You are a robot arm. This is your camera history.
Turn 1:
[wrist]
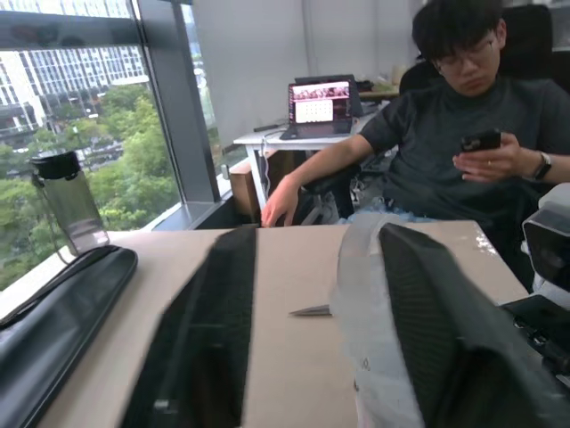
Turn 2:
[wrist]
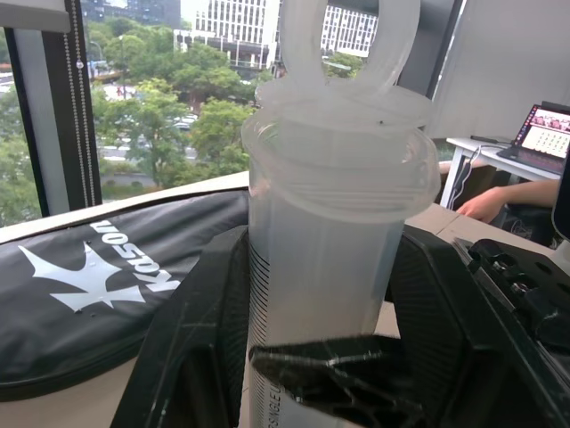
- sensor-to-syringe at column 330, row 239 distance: 8cm.
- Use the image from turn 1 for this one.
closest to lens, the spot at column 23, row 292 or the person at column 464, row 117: The spot at column 23, row 292.
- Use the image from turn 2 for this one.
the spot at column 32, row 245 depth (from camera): 35cm.
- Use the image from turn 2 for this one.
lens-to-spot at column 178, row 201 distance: 50cm.
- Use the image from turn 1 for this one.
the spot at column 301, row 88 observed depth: 159cm.
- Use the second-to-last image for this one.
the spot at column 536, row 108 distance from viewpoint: 89cm.
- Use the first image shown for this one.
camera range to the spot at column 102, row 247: 57cm.
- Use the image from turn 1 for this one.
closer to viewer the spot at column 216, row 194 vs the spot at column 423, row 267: The spot at column 423, row 267.
